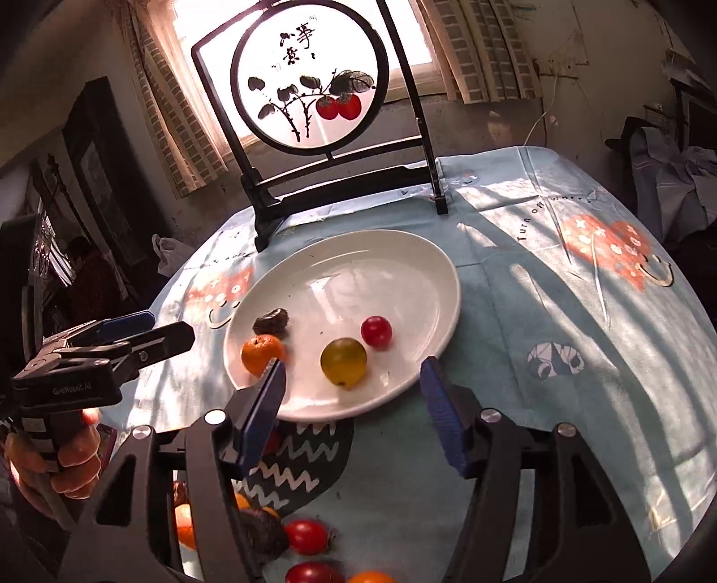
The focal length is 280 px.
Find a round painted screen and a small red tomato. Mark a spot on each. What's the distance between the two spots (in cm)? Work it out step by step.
Round painted screen: at (309, 80), depth: about 35.2 cm
Small red tomato: at (376, 331), depth: about 23.8 cm
Difference across the image: about 39.3 cm
Depth difference = 35.2 - 23.8 = 11.4 cm
Straight-line distance = sqrt(difference across the image^2 + depth difference^2) = sqrt(39.3^2 + 11.4^2) = 40.9 cm
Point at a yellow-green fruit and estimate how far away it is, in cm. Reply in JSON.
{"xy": [344, 362], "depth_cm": 21.2}
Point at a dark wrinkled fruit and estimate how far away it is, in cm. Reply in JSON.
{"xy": [270, 321], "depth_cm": 28.8}
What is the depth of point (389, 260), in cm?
33.4
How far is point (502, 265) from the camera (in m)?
0.265
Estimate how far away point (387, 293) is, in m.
0.302
